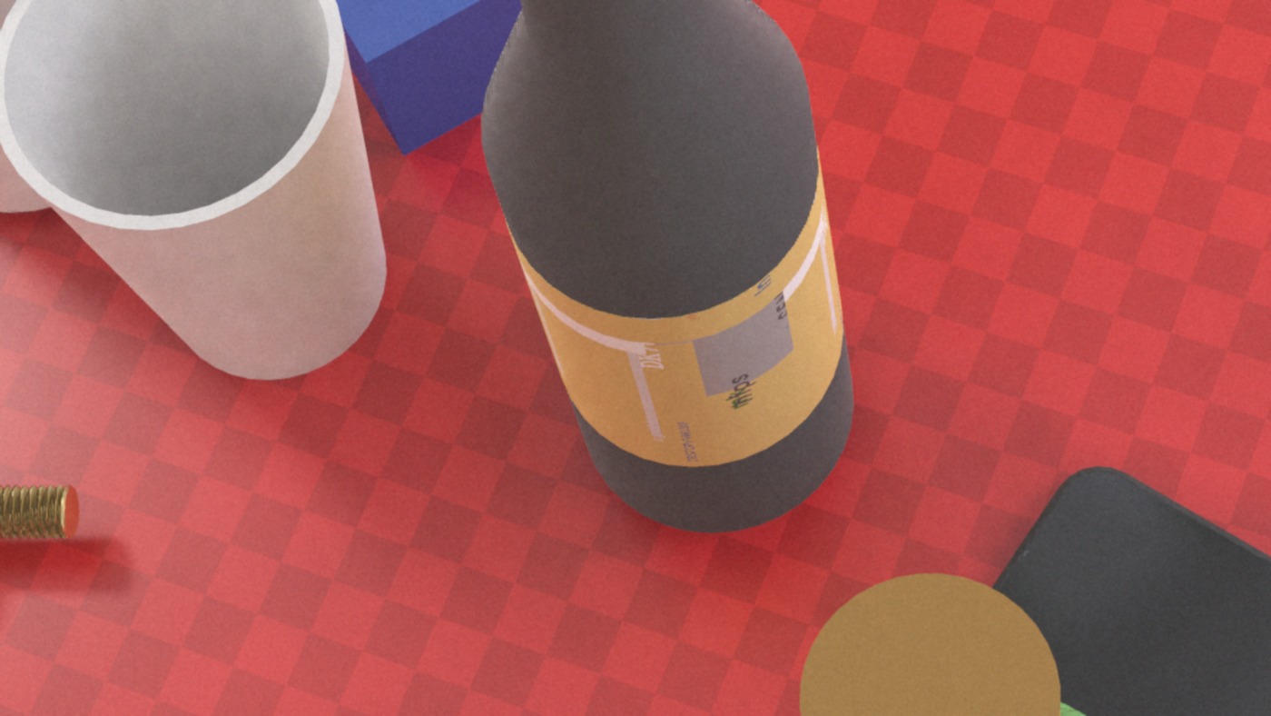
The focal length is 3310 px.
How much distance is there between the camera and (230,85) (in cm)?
72.1

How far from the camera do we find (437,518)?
72.2 cm

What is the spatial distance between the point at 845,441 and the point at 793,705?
0.197ft

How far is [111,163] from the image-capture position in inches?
28.03

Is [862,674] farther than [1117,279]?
No

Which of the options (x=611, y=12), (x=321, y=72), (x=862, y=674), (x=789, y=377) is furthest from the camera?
(x=321, y=72)

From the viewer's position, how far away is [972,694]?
0.380m

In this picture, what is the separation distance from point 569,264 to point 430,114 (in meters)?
0.162

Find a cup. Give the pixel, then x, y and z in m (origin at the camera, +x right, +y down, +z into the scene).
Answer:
(196,143), at (-0.098, -0.048, 0.735)

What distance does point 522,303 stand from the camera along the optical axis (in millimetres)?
740

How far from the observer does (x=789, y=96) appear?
58.7cm

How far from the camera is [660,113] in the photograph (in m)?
0.561

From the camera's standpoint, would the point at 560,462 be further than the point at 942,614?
Yes

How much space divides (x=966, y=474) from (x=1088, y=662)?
0.052m

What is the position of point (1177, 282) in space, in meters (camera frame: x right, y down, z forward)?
(0.118, -0.017, 0.723)

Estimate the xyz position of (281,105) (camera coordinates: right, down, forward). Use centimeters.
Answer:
(-7.8, -5.5, 72.6)

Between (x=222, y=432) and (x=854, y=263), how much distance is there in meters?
0.146

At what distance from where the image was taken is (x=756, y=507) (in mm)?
703
